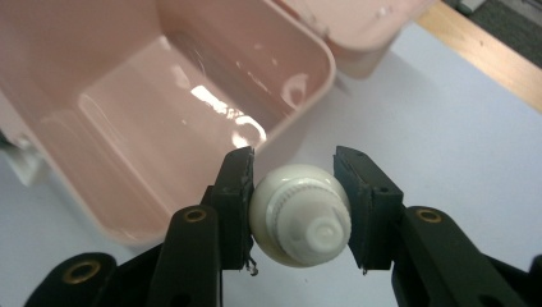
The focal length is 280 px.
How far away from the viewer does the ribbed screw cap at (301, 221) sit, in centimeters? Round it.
7 cm

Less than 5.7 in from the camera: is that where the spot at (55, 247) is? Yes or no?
no

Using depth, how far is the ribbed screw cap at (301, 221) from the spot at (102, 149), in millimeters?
270 mm

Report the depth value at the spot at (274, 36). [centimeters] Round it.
20 cm

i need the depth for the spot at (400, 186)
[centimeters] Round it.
27 cm

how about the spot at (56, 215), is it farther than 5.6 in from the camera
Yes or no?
yes

